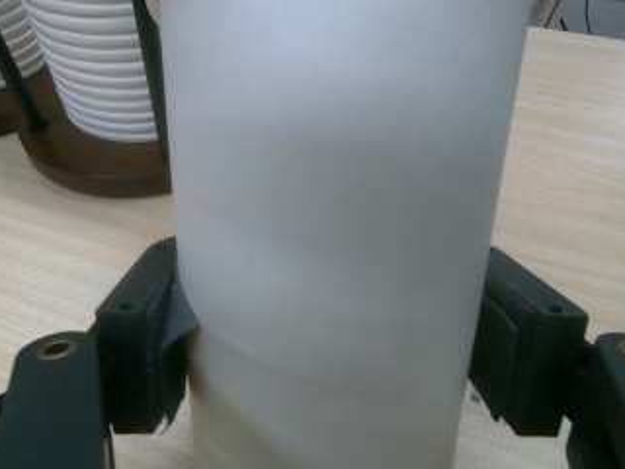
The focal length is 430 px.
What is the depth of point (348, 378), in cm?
6.1
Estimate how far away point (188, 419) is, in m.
0.102
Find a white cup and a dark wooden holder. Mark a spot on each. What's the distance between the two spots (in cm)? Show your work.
White cup: pixel (334, 235), depth ≈ 5.3 cm
Dark wooden holder: pixel (90, 163), depth ≈ 16.4 cm
Offset across the image ≈ 8.5 cm
Depth offset = 16.4 − 5.3 = 11.1 cm
Distance = √(offset across the image² + depth offset²) = √(8.5² + 11.1²) = 14.0 cm
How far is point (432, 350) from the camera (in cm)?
6.3
